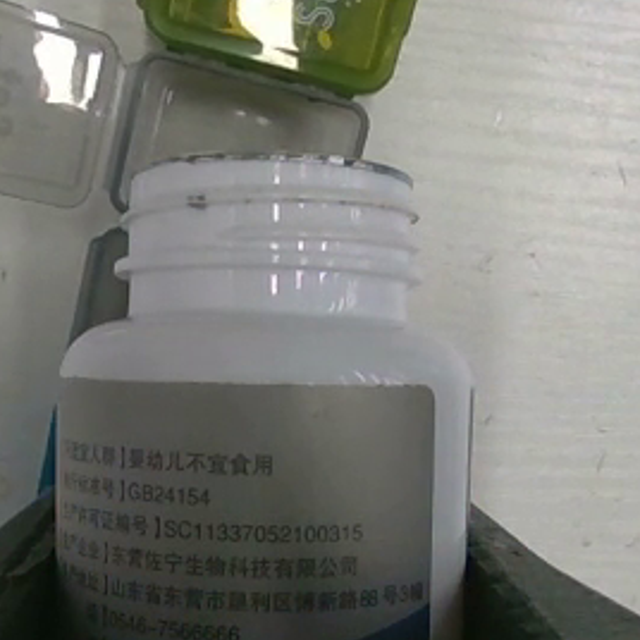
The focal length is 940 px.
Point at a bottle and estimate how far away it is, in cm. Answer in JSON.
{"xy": [263, 431], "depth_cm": 9.4}
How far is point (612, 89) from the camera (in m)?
0.171
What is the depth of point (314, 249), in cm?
10.0
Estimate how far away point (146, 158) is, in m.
0.153
